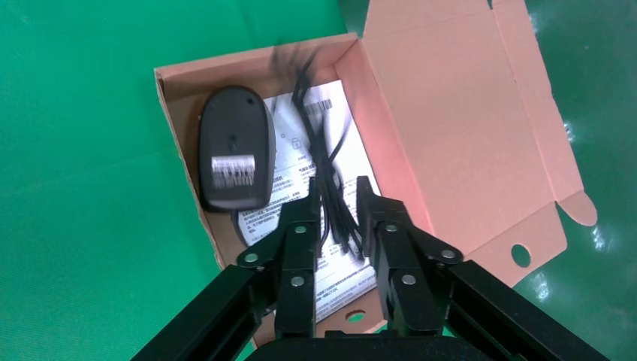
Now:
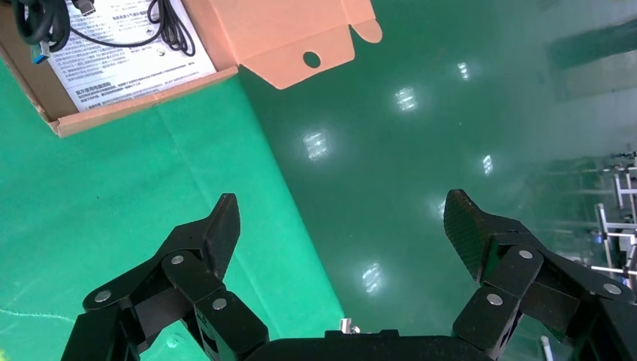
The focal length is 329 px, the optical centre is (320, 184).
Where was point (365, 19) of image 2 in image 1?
[572, 191]
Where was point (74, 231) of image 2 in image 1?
out of view
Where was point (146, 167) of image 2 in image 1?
out of view
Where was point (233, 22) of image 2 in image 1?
[441, 222]
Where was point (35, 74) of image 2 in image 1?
hidden
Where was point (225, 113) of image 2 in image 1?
hidden
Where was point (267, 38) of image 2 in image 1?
[473, 235]
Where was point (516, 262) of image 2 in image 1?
on the gripper
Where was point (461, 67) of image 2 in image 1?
out of view
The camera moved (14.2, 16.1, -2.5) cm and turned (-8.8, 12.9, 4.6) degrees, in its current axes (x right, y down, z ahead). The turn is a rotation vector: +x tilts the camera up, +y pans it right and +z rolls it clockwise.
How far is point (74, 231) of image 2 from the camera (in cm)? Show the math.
Match in image 1: out of view, so can't triangulate
Depth: about 30.6 cm
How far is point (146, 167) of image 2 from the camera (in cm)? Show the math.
Match in image 1: out of view, so can't triangulate
Depth: about 34.7 cm
